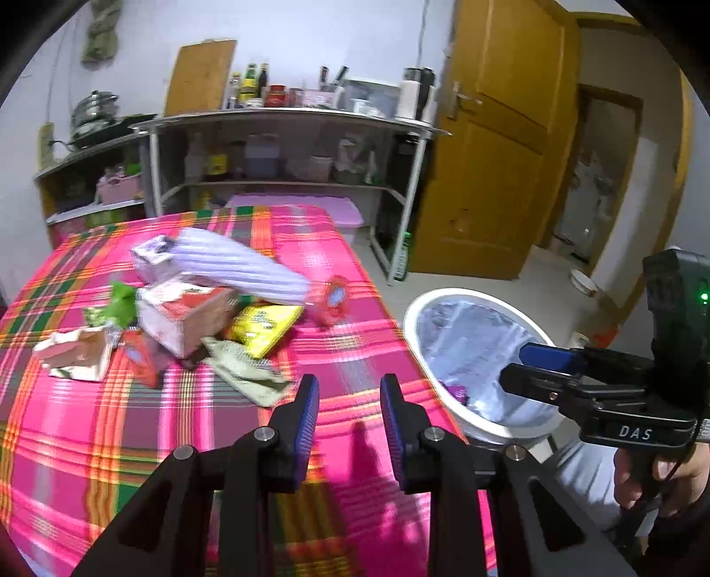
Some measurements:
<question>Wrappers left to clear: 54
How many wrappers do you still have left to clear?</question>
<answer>54 wrappers</answer>
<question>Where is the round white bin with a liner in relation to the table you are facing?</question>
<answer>It is on the floor next to the table, on its right side.</answer>
<question>Estimate the distance from the camera to the green wrapper seen at (x=122, y=304). [millimetres]</question>
<answer>around 184 mm</answer>
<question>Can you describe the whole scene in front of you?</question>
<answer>I'm facing a table with a bright pink plaid cloth and a pile of crumpled packaging on it. A white lined bin stands beside it, and a hand is holding another black gripper on the right. Behind are cluttered metal shelves and an open brown wooden door.</answer>
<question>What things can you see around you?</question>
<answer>Table, crumpled wrappers, small box, lined bin, shelves, bottles, door, another gripper and a hand.</answer>
